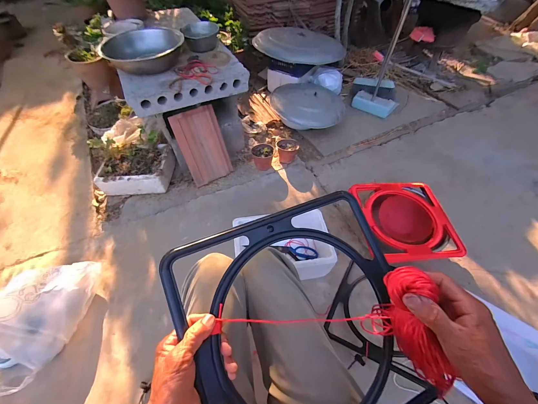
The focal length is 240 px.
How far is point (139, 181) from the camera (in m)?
1.090
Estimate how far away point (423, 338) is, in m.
0.260
